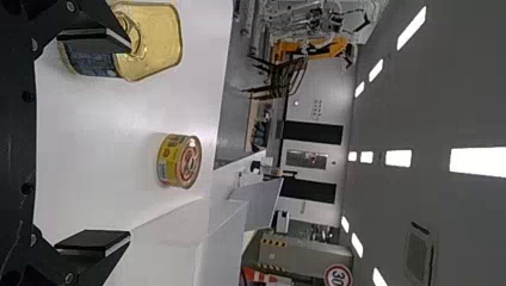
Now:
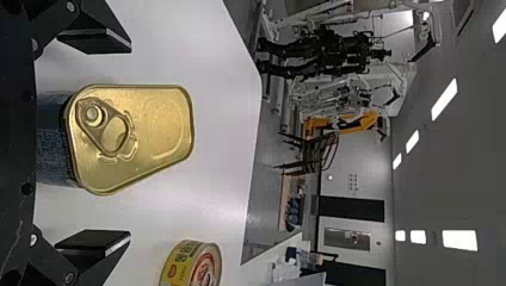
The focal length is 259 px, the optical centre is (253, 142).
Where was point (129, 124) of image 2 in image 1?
[141, 33]
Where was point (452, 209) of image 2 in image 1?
[398, 133]
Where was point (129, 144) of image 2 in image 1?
[141, 49]
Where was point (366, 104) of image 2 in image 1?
[337, 29]
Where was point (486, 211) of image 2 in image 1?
[423, 134]
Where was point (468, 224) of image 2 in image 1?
[408, 145]
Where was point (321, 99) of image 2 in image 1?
[293, 21]
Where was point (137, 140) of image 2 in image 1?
[146, 46]
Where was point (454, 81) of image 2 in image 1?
[424, 9]
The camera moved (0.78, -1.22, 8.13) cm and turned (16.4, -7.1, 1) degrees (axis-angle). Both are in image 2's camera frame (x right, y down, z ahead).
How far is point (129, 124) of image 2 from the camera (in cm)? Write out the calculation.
In image 1: (141, 33)
Lens distortion: small
Corrected for the turn = (141, 33) rotated by (-16.4, 7.1, -1) degrees = (183, 117)
Shift in x = 183 - 129 = 54 px
Pixels from centre = 183 - 253 = -70 px
Depth = (focal length × move right - pixels from centre × move ahead) / shift = (259 × 0.78 - (-70) × 8.13) / 54 = (202.02 - (-569.1)) / 54 = 771.12 / 54 = 14.3 cm
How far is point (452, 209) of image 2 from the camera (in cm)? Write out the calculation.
In image 1: (398, 133)
Lens distortion: small
Corrected for the turn = (398, 133) rotated by (-16.4, 7.1, -1) degrees = (450, 208)
Shift in x = 450 - 452 = -2 px, too small to triangulate
Depth ≈ 415.8 cm
